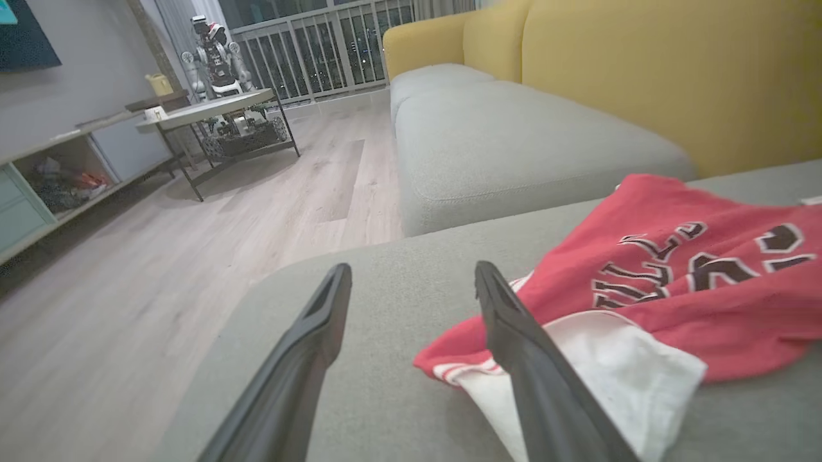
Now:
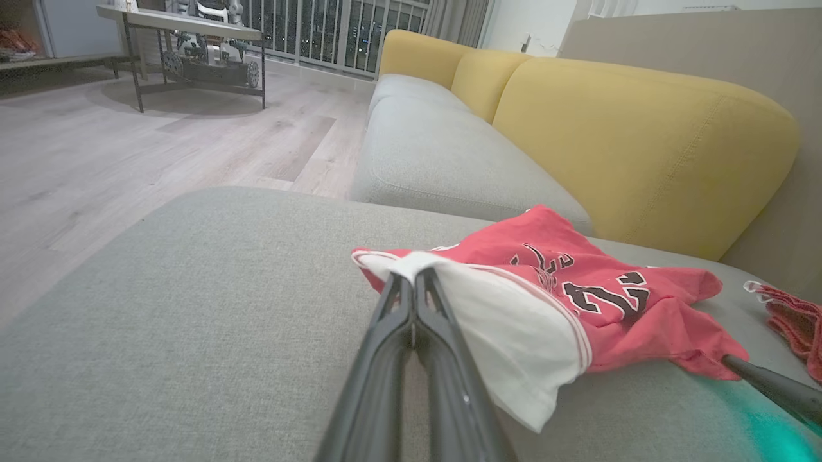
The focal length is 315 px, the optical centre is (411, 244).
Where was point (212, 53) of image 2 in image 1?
[240, 124]
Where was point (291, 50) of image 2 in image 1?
[304, 91]
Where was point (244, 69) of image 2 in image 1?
[271, 127]
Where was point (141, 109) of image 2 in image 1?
[201, 198]
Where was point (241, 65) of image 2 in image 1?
[267, 124]
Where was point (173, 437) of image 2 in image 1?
out of view
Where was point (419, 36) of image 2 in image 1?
[413, 25]
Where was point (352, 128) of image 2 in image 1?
[382, 141]
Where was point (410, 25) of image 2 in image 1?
[401, 18]
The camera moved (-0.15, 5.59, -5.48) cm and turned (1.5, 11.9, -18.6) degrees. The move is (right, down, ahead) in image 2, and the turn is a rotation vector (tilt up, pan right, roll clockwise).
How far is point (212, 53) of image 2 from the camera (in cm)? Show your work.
Match in image 1: (240, 124)
Lens distortion: small
Without the rotation = (240, 124) rotated by (-1.5, -11.9, 18.6) degrees = (203, 53)
Parallax in x = 203 - 212 = -9 px, too small to triangulate
Depth by eye ≈ 237.3 cm
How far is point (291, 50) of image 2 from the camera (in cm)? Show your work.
Match in image 1: (304, 91)
Lens distortion: small
Without the rotation = (304, 91) rotated by (-1.5, -11.9, 18.6) degrees = (287, 51)
Parallax in x = 287 - 291 = -4 px, too small to triangulate
Depth by eye ≈ 345.4 cm
